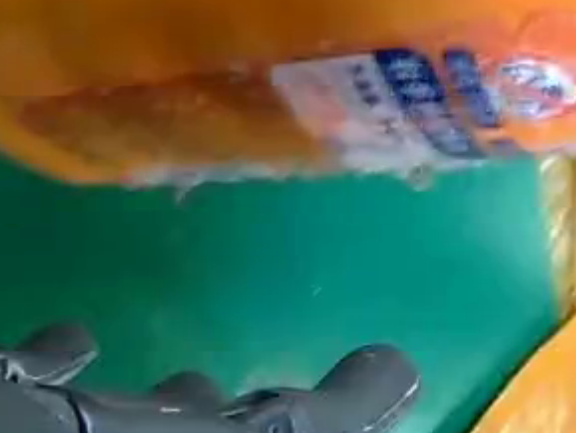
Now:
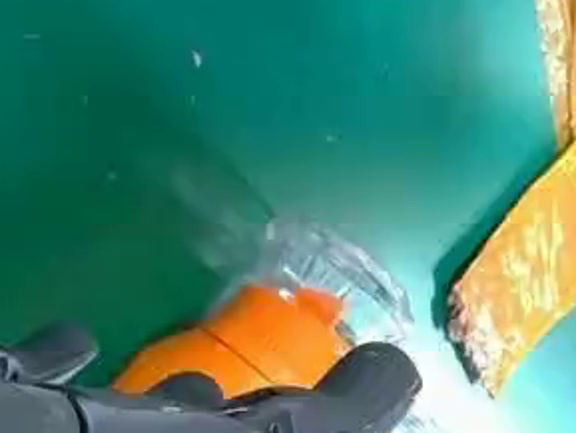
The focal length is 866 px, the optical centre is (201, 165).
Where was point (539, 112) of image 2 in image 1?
[540, 279]
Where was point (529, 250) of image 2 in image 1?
[530, 425]
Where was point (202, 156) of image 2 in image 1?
[181, 298]
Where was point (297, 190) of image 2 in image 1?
[282, 343]
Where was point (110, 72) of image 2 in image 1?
[88, 202]
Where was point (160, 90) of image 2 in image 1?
[140, 225]
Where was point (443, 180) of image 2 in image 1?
[438, 344]
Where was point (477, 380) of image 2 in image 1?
out of view
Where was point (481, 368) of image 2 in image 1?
out of view
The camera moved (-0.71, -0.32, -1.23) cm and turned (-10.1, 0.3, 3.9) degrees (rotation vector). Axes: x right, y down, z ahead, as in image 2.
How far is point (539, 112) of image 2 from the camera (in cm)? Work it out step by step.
In image 1: (540, 279)
Lens distortion: small
With the camera's turn undone = (540, 279) rotated by (10.1, -0.3, -3.9) degrees = (535, 103)
Disparity in y = 103 - 112 = -9 px, too small to triangulate
Depth by eye: about 42.9 cm
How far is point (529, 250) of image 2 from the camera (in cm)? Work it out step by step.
In image 1: (530, 425)
Lens distortion: small
With the camera's turn undone = (530, 425) rotated by (10.1, -0.3, -3.9) degrees = (525, 243)
Disparity in y = 243 - 250 = -7 px, too small to triangulate
Depth by eye: about 46.1 cm
